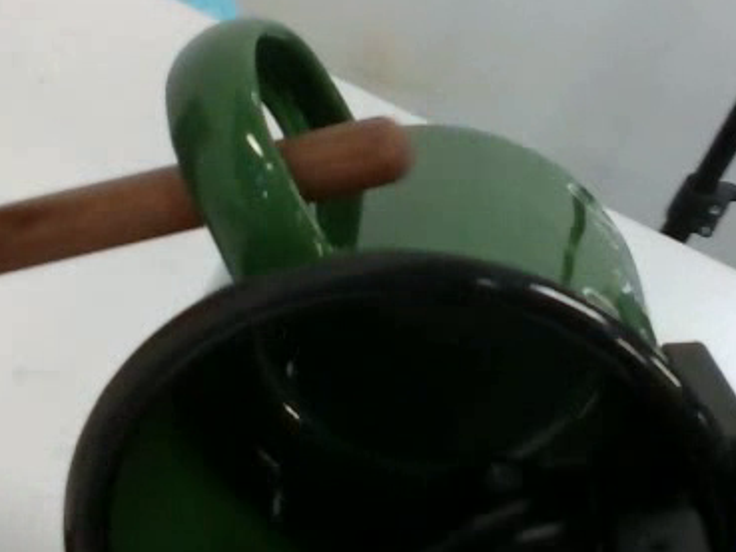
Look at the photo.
| distance from the spot at [679, 427] to the peg at [122, 214] | 7.5cm. |
| the peg at [122, 214]-to-spot at [18, 48] depth gap | 45.3cm. |
| the spot at [679, 427] distance from viewpoint | 14.6cm. |
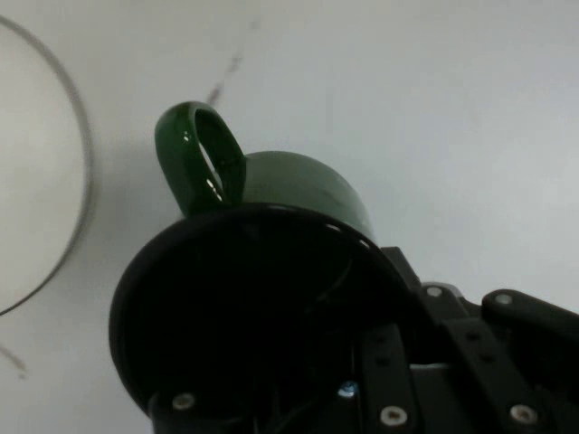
| distance from the spot at [128, 83] to the spot at [281, 122] | 9.6cm. |
| the spot at [128, 83] distance from viewpoint | 33.5cm. |
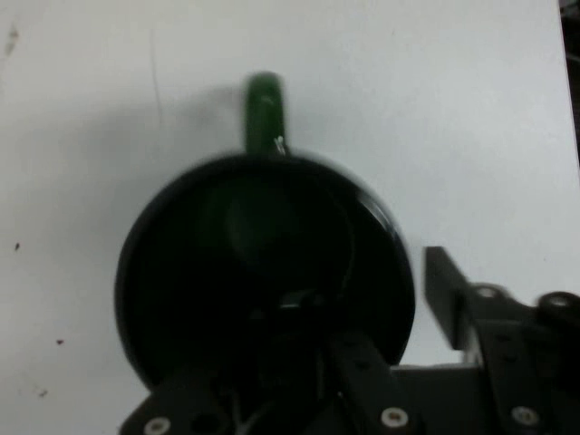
| distance from the spot at [348, 142] to the spot at [75, 268] | 13.5cm. |
| the spot at [33, 140] distance from viewpoint | 24.0cm. |
